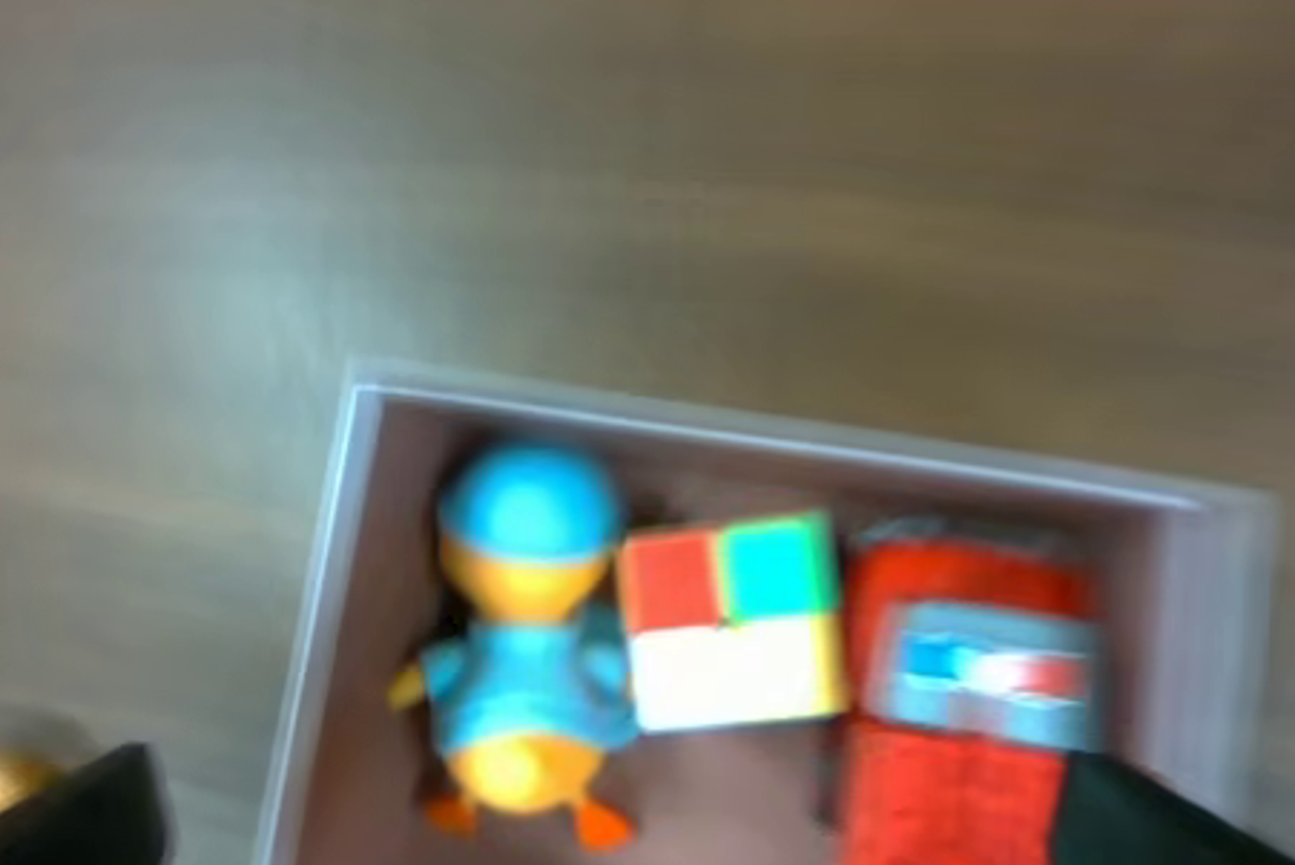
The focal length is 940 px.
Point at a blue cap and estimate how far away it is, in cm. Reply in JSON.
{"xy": [532, 501], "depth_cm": 26.6}
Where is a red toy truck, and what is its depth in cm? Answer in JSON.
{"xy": [974, 642], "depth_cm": 22.0}
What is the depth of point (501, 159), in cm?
33.4
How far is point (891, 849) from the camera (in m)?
0.219
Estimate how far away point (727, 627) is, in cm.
24.9
